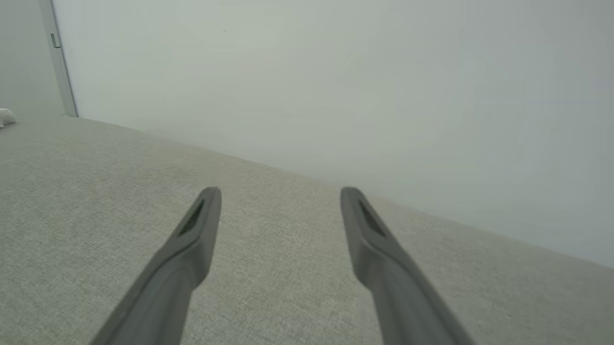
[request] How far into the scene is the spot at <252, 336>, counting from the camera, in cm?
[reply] 17.2
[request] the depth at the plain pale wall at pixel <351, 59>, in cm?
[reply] 49.8
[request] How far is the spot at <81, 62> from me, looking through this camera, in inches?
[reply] 29.4
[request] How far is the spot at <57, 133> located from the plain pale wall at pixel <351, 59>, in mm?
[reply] 482
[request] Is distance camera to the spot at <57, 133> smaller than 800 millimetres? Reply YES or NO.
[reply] YES.
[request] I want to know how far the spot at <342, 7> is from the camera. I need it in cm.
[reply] 47.6
